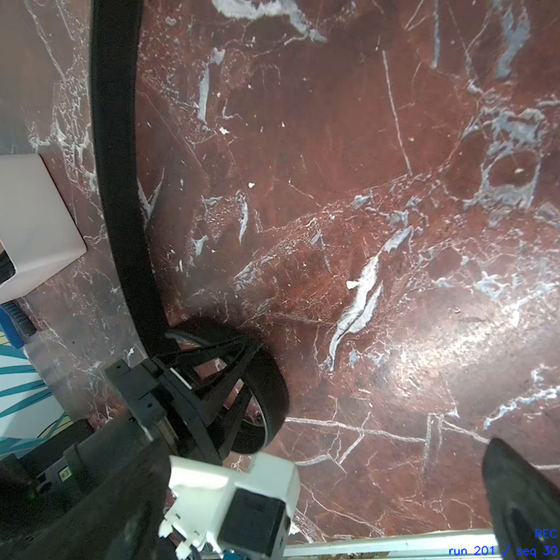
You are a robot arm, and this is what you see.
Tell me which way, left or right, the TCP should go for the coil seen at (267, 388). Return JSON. {"estimate": "left"}
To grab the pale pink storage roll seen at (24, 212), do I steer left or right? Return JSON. {"estimate": "left"}
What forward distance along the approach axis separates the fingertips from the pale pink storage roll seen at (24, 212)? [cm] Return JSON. {"estimate_cm": 26.8}
